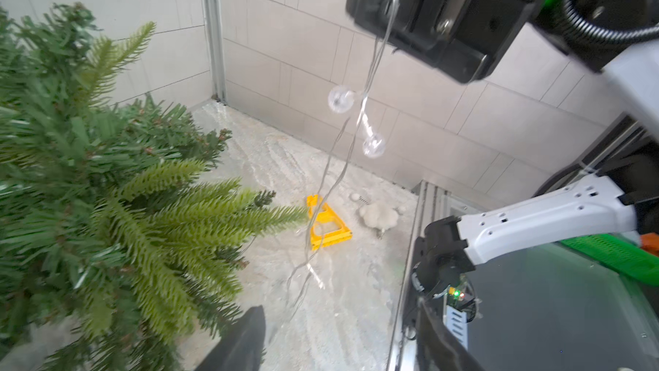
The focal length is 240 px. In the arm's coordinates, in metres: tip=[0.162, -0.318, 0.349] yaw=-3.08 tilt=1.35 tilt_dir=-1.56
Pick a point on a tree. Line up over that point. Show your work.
Tree: pixel (122, 239)
Spot straight below the gripper: below the image
Offset right in the image ≈ -0.134 m
Offset up in the image ≈ 0.057 m
Image right, in the arm's axes = (cos(yaw), sin(yaw)) = (cos(-3.08), sin(-3.08)) = (-0.998, -0.062)
Image up, in the arm's axes = (-sin(yaw), cos(yaw)) = (0.062, -0.998)
Move = offset right * image right + offset up * image up = -0.134 * (-0.998, -0.062) + 0.057 * (0.062, -0.998) = (0.137, -0.049) m
New position = tip + move = (0.162, -0.318) + (0.137, -0.049) = (0.299, -0.367) m
Distance to move = sqrt(0.137^2 + (-0.049)^2) = 0.145 m
Lined up already (within 0.02 m)? 0.145 >= 0.02, so no
